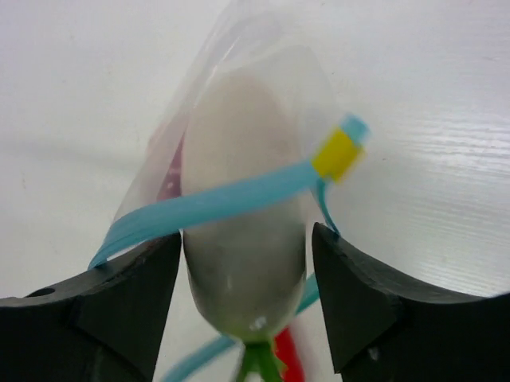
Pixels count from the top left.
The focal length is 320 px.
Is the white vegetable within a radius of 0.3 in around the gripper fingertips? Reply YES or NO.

NO.

